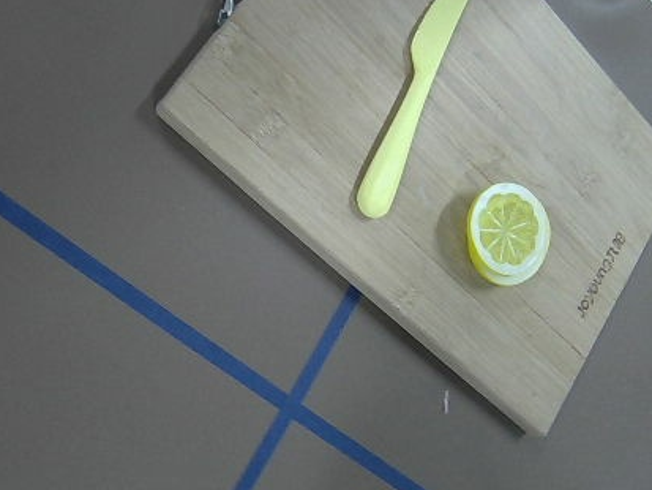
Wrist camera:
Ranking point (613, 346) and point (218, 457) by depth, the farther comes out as point (613, 346).
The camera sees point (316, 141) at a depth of 427 mm.
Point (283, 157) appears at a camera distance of 417 mm.
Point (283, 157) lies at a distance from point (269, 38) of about 67 mm.
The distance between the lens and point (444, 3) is 471 mm.
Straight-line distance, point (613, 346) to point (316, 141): 284 mm.
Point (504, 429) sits 504 mm from the camera.
